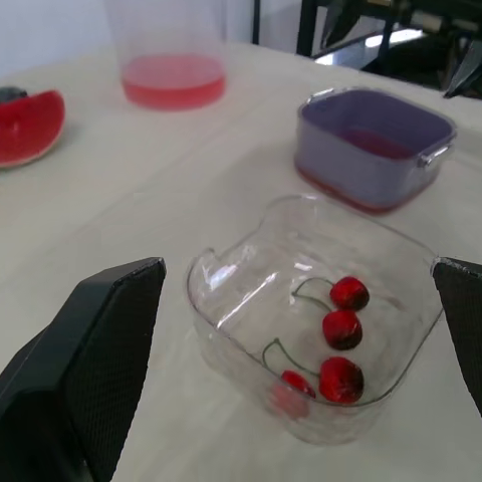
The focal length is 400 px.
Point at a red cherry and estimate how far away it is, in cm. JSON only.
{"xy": [340, 376], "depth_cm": 26.2}
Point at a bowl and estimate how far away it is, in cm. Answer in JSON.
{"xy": [258, 295], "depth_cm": 33.4}
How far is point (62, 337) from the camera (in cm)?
6.2
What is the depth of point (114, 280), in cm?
7.6
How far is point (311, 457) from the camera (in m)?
0.245
